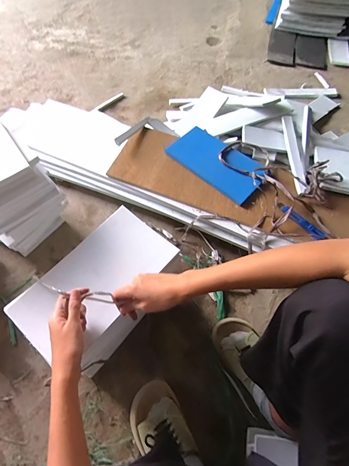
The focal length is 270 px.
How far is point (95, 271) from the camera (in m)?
0.493
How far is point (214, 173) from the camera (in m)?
0.797
